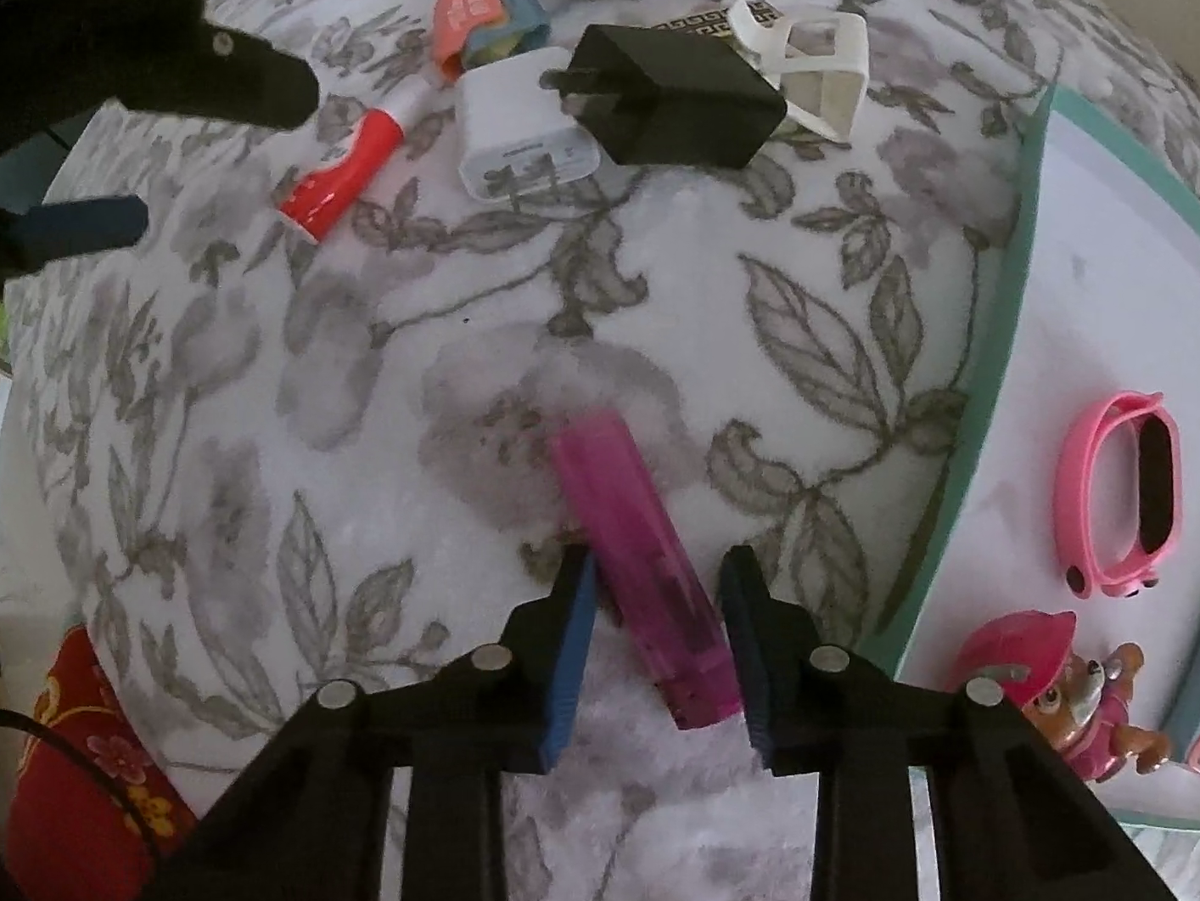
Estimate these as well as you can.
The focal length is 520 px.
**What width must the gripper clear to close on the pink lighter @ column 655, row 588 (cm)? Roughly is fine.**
2 centimeters

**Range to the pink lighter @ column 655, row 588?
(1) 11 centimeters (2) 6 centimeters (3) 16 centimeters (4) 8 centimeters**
(1)

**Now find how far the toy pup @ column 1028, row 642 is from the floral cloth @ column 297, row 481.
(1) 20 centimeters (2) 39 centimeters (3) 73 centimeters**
(1)

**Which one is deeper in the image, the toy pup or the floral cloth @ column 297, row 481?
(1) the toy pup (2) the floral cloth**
(2)

